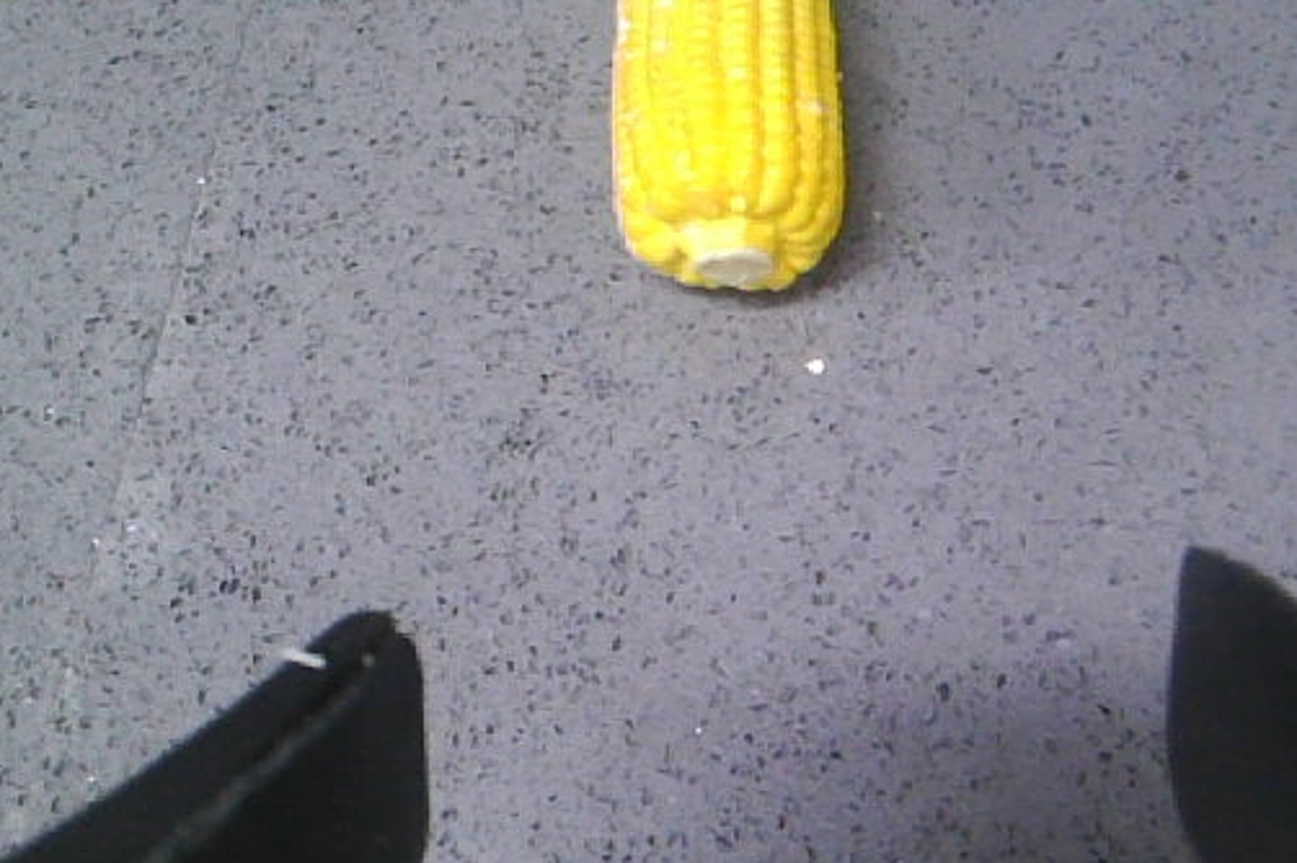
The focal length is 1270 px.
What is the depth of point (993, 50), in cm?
32.7
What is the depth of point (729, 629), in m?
0.257
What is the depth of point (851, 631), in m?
0.257
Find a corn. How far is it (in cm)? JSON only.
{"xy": [727, 78], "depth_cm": 26.9}
